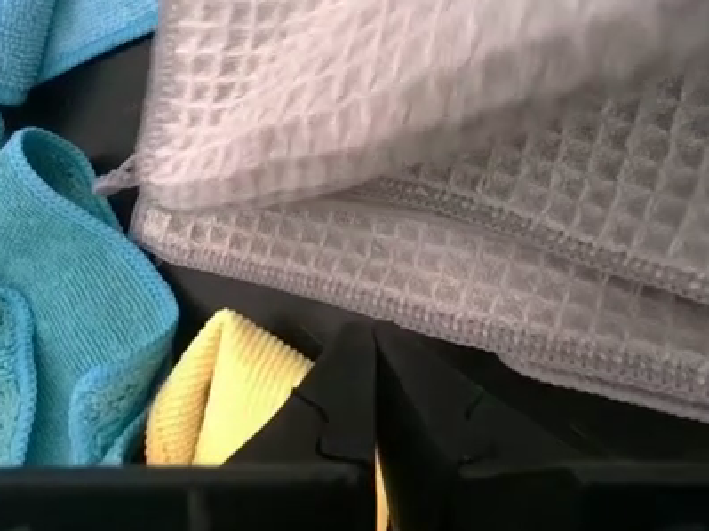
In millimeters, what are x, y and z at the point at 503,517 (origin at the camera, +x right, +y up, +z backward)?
(13, -21, -50)

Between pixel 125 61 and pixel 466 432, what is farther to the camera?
pixel 125 61

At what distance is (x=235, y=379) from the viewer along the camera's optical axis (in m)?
0.14

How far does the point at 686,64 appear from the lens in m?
0.10

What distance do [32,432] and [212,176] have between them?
111 millimetres

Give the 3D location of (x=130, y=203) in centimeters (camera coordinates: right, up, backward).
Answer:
(-7.6, 2.1, -18.9)

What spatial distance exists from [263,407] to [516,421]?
83mm

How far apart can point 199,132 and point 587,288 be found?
0.315ft

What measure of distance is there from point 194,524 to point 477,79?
3.61 inches

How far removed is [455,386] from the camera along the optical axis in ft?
0.26

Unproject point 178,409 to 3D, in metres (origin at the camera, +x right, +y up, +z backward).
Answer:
(-0.045, -0.037, -0.144)

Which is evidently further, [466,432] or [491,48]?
[491,48]

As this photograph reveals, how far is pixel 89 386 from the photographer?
144mm

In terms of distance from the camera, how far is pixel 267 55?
0.14 m

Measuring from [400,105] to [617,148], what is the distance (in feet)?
0.14

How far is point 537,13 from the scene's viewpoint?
10.0 centimetres

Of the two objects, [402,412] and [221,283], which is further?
[221,283]

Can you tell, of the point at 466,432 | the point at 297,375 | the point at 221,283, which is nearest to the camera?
the point at 466,432

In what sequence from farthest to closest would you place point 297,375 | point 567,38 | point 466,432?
1. point 297,375
2. point 567,38
3. point 466,432

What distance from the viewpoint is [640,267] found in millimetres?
112

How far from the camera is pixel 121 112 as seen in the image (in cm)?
19.2

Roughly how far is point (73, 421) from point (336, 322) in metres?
0.07

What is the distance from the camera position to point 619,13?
98 mm
